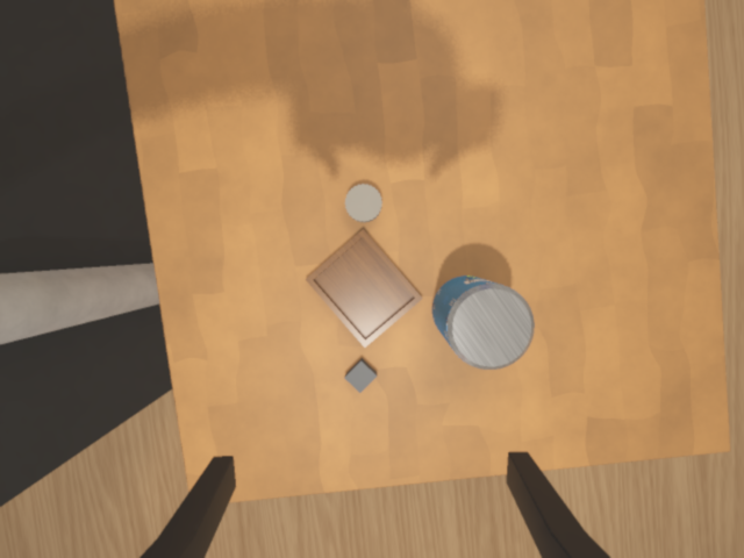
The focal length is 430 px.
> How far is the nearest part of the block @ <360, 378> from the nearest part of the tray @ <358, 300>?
0.5 inches
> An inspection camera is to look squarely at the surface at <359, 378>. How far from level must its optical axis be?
90 deg
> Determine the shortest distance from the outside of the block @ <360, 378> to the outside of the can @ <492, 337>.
3.2 inches
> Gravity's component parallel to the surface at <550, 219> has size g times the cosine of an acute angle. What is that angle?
90 deg
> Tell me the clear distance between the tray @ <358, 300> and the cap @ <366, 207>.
0.3 inches
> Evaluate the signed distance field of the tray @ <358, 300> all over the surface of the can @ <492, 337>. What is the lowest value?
0.5 inches
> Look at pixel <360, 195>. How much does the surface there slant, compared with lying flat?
0 deg
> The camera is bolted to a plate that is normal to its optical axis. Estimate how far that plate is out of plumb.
86 deg
